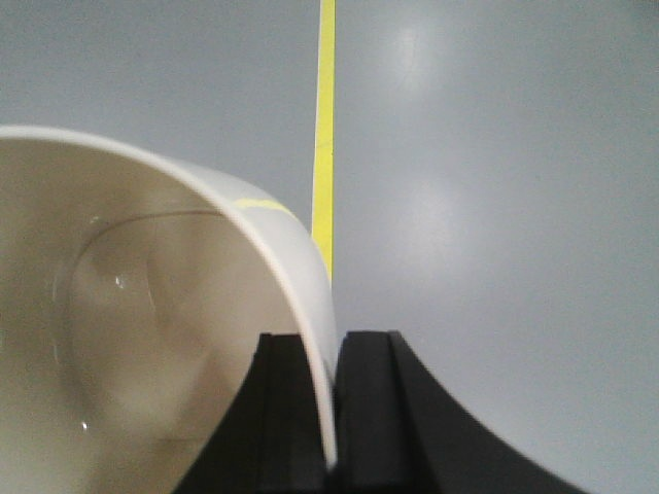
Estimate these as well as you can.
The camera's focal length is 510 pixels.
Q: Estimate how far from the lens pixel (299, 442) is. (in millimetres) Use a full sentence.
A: From where the picture was taken, pixel (299, 442) is about 83 millimetres away.
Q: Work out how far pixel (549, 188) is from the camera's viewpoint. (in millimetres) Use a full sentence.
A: The estimated depth of pixel (549, 188) from the camera is 1397 millimetres.
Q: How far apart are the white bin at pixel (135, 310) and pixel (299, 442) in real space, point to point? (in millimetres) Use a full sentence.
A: Taking depth into account, the white bin at pixel (135, 310) and pixel (299, 442) are 132 millimetres apart.
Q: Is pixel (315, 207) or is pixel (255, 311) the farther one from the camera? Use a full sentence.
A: Of pixel (315, 207) and pixel (255, 311), the more distant from the viewpoint is pixel (315, 207).
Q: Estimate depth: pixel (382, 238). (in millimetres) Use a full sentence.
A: Measured from the camera, pixel (382, 238) is 1292 millimetres away.
